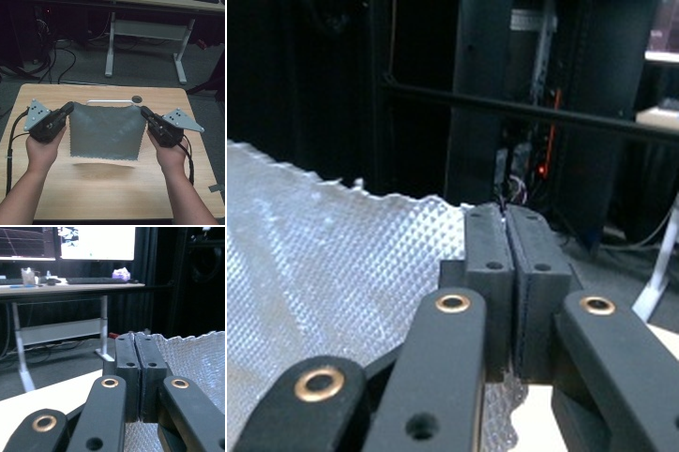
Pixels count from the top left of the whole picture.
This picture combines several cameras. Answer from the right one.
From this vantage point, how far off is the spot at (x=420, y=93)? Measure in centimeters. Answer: The spot at (x=420, y=93) sits about 135.8 centimeters away.
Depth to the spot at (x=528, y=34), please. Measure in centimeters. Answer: Estimated at 188.5 centimeters.
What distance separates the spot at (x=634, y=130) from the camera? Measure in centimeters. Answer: Roughly 95.8 centimeters.
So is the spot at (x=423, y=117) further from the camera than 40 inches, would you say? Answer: Yes.
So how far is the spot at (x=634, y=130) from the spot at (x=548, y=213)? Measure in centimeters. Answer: Around 118.3 centimeters.
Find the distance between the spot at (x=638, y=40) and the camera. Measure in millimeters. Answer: The spot at (x=638, y=40) sits about 1330 millimeters away.
